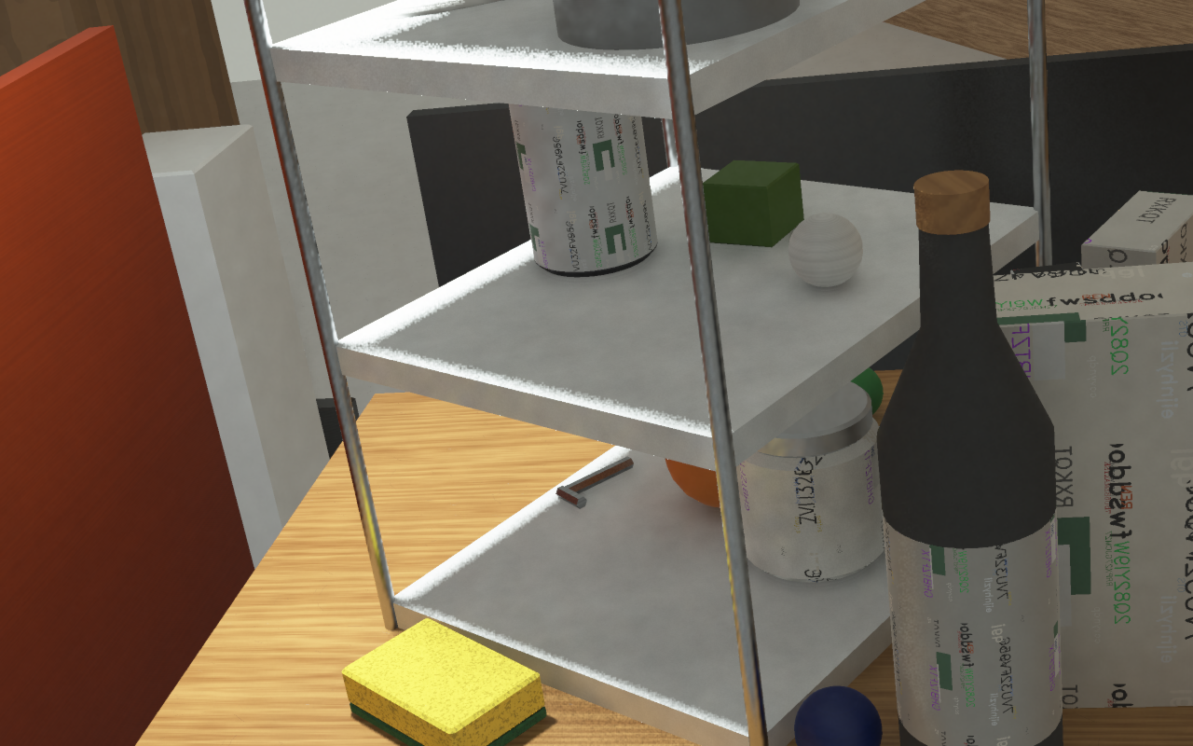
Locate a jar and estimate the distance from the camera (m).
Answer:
(815, 493), 0.918 m

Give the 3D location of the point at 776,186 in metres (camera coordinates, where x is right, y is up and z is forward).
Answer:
(0.104, 0.107, 0.962)

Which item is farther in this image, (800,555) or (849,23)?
(800,555)

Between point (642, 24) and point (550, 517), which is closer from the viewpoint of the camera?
point (642, 24)

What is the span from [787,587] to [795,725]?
14.1cm

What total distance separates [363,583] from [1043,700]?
45.9cm

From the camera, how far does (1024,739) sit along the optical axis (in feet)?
2.477

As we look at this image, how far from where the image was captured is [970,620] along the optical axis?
2.384 feet

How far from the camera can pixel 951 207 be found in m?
0.672

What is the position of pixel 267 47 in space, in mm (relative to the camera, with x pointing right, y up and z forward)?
(-168, 166, 854)

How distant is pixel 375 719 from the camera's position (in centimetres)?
90.8

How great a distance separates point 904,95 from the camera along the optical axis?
136.6 centimetres

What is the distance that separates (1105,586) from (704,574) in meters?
0.247

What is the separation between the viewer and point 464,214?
1485 millimetres

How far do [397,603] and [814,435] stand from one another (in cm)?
27.0

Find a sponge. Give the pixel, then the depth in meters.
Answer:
(444, 690), 0.883 meters

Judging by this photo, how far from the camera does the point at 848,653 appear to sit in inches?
34.73

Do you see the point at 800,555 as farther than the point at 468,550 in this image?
No

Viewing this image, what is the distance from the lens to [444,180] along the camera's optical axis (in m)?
1.474
